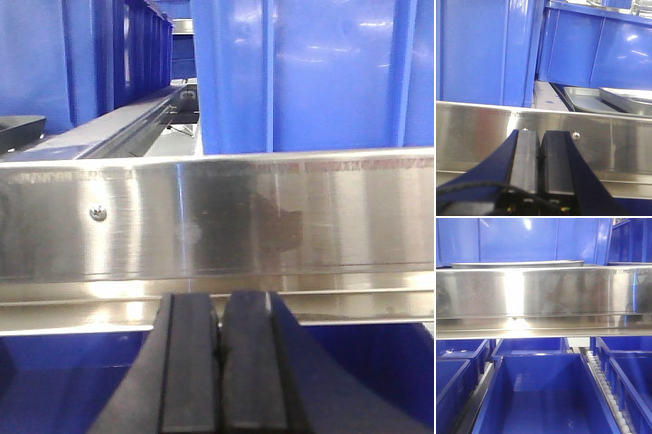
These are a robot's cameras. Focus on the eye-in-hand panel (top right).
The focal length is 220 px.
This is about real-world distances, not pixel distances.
How long would a straight line from the spot at (530, 198) to the spot at (635, 152) be? Roughly is fine.
Answer:
Roughly 0.21 m in a straight line.
The spot at (525, 145) and the spot at (599, 14): distance? Roughly is fine.
Answer:
About 0.44 m apart.
The spot at (530, 198) is how far from the camera? Roughly is fine.
Answer:
Around 0.08 m.
Quick sanity check: the spot at (475, 187) more than 0.05 m out from the camera? True or false?
Answer:
true
